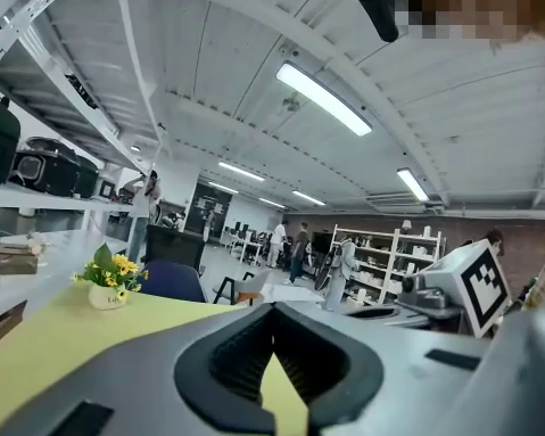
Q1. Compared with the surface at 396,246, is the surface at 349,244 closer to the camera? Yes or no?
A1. Yes.

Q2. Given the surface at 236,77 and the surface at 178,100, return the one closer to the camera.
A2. The surface at 236,77.

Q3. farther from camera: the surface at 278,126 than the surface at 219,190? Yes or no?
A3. No.

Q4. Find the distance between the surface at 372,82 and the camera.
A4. 1.38 m.

